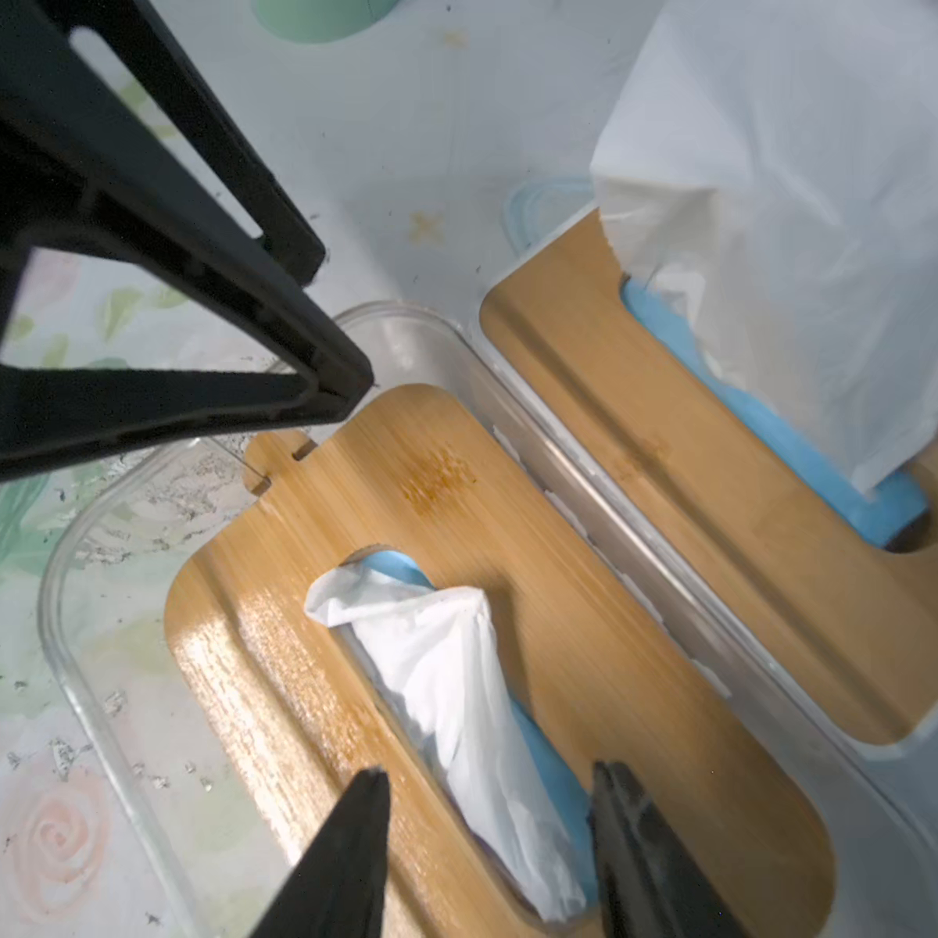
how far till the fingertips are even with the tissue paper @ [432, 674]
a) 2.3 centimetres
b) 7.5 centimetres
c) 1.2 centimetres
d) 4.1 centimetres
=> d
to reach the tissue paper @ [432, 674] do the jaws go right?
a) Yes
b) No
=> b
